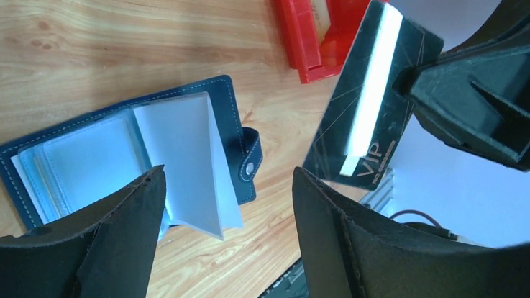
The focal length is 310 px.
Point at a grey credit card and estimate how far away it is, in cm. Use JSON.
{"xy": [367, 113], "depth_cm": 14.9}
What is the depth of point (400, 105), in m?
0.156
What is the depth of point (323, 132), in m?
0.146
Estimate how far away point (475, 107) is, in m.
0.164
